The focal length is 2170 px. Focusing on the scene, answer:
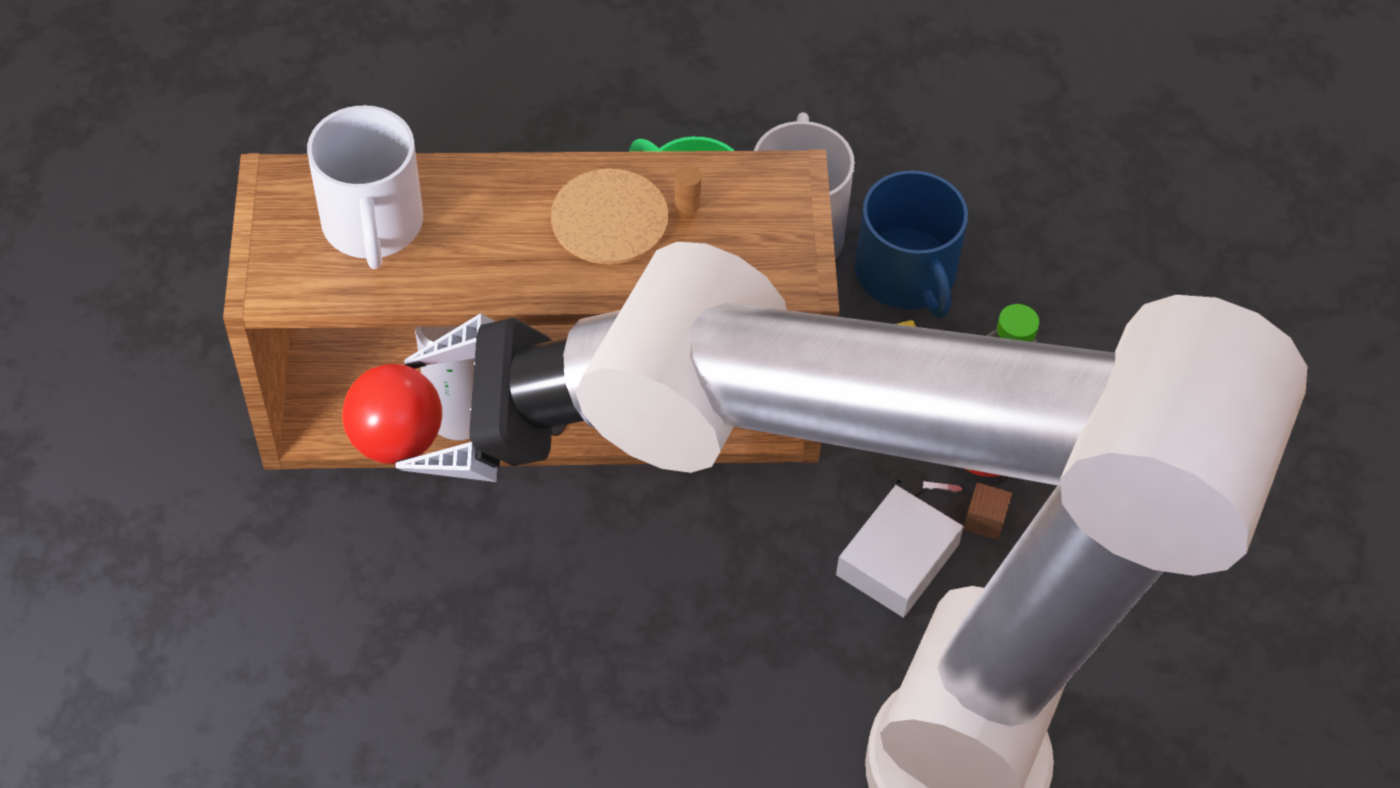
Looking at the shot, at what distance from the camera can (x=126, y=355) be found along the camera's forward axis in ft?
6.001

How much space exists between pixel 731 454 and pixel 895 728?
13.73 inches

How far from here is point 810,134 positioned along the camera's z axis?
6.112 ft

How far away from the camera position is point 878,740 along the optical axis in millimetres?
1616

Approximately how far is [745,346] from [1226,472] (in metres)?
0.348

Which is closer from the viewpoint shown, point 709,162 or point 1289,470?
point 709,162

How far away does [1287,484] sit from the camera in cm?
178.9

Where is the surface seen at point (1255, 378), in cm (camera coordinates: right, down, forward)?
(29.7, -0.8, 116.1)

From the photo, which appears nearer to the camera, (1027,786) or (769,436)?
(1027,786)

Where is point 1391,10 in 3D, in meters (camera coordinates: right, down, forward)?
(0.664, -0.368, 2.087)

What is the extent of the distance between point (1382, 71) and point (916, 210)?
1.629 ft

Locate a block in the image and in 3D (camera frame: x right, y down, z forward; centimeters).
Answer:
[987,511], at (22.9, 9.4, 173.3)

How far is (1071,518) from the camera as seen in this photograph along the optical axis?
1.253m

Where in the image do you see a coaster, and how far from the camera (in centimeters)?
[609, 216], 165.0 centimeters

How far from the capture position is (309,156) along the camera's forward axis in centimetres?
157.1

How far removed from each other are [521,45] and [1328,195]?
75.2cm

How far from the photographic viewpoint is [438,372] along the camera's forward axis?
1690mm

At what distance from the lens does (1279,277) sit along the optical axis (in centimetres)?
190.7

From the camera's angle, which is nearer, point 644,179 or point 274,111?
point 644,179
